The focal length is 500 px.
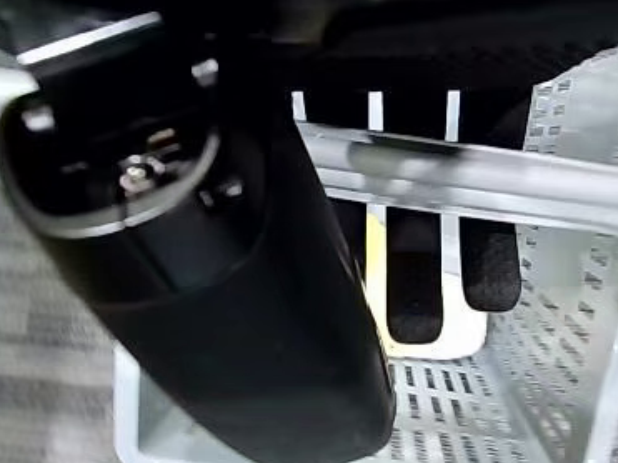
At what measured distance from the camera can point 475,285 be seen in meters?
0.125

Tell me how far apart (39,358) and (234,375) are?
643mm

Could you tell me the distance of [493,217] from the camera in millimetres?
106

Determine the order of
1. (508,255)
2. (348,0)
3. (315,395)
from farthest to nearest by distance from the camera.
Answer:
(508,255)
(315,395)
(348,0)

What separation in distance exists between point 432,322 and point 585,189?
0.064 meters

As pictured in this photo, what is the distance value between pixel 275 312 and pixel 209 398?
20 mm

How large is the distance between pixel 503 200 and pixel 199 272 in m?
0.070

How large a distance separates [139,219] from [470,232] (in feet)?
0.290

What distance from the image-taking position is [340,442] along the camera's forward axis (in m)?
0.097

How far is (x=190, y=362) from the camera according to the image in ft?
0.222

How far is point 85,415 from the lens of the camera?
0.605 m

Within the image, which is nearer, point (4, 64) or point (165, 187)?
point (165, 187)

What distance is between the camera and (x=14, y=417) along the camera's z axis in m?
0.621

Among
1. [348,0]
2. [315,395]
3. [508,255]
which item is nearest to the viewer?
[348,0]

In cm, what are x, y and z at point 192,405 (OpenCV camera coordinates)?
(-1.7, 2.6, 7.8)

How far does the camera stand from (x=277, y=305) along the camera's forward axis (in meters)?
0.065

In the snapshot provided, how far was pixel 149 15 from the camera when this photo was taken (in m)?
0.055

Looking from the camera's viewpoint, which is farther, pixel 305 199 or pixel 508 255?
pixel 508 255

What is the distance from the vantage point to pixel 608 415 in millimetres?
239

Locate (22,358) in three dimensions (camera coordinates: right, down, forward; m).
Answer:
(-0.328, 0.149, 0.629)

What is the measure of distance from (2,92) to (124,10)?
0.094 meters

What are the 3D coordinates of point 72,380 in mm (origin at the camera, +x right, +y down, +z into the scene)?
(-268, 172, 614)

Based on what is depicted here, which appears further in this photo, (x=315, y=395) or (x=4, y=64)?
(x=4, y=64)
